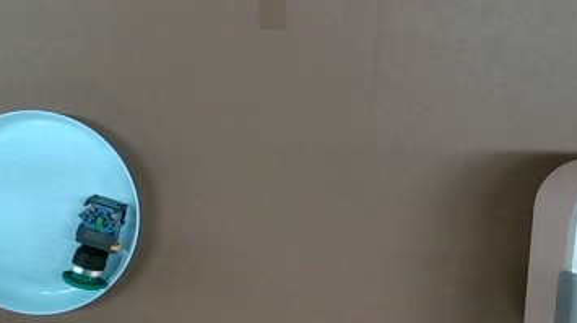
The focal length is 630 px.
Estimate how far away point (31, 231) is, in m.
0.575
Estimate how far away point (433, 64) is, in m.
0.562
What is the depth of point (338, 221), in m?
0.578
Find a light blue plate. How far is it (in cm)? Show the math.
Location: (15, 180)
Endpoints: (35, 111), (35, 314)
Apparent size = 314 - 111 = 203 px
Real size ≈ 18.4 cm
Distance = focal length * real size / apparent size = 630 * 18.4 / 203 = 57.1 cm
